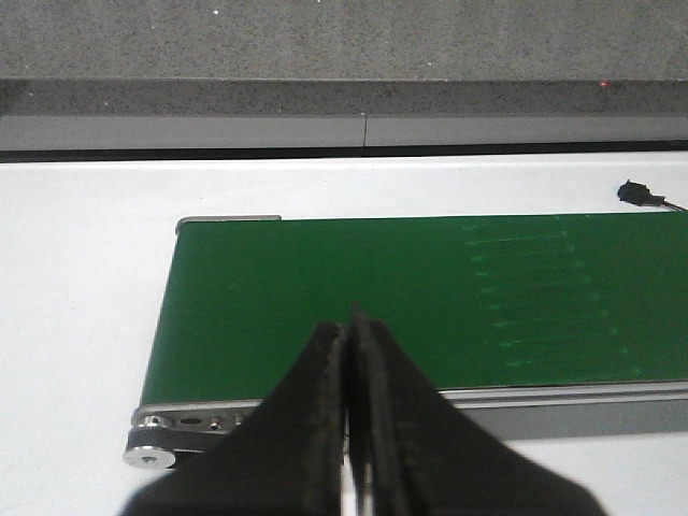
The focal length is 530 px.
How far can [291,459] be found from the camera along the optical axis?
0.213 feet

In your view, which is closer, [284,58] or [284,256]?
[284,256]

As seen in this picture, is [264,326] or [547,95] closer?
[264,326]

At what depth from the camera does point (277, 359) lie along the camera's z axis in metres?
0.326

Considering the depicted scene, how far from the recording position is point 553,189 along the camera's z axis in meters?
0.559

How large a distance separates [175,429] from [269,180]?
1.008 feet

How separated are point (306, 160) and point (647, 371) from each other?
0.379 m

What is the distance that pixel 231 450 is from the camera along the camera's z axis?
0.068m

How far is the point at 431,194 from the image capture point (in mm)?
547

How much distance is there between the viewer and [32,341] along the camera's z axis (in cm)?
40.6

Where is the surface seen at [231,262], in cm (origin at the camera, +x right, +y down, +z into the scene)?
(-8.2, 2.1, 38.0)

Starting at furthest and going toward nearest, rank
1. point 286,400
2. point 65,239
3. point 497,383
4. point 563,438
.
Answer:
point 65,239 > point 563,438 > point 497,383 > point 286,400

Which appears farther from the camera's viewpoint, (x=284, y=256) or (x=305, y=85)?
(x=305, y=85)

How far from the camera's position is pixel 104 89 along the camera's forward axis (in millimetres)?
507

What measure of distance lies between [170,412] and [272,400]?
24.3cm

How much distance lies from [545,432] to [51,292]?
0.396 meters

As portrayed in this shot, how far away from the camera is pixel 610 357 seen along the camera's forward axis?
1.098 feet

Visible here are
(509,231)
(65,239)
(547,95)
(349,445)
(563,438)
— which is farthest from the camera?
(547,95)

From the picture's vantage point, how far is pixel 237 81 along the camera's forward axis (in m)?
0.508

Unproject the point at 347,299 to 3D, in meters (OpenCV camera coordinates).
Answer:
(0.002, 0.045, 0.361)

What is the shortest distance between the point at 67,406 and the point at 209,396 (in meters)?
0.135

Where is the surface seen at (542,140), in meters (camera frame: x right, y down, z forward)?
(0.224, -0.107, 0.602)

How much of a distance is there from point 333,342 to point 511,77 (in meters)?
0.485
